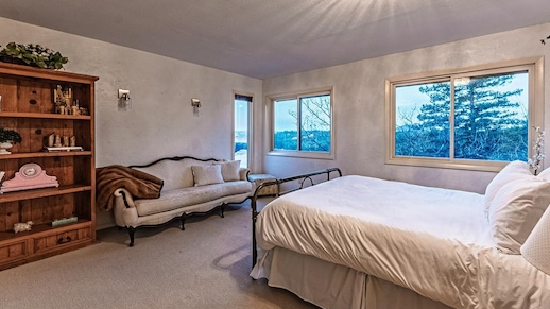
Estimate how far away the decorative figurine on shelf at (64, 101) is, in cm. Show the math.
Opposite edges: (61, 85), (62, 114)
Real size ≈ 34.4 cm
Apparent size = √((62 − 61)² + (114 − 85)²) = 29 px
Focal length ≈ 250 px
Depth = focal length × real size ÷ apparent size = 250 × 34.4 ÷ 29 = 296.6 cm
